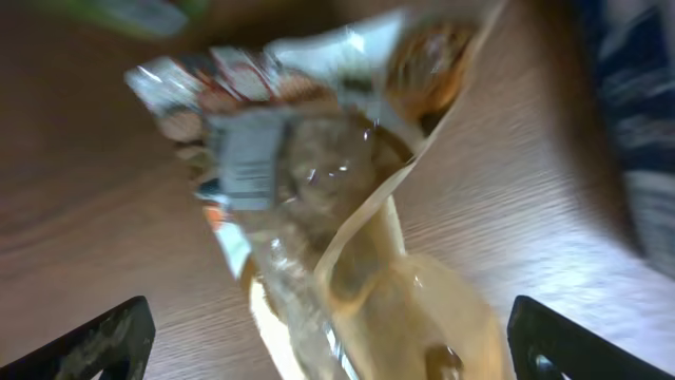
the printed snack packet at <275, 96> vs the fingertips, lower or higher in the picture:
higher
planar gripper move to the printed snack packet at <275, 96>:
left 2.2 cm / up 5.0 cm
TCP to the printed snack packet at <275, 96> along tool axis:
5.6 cm
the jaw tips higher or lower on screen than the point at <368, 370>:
higher
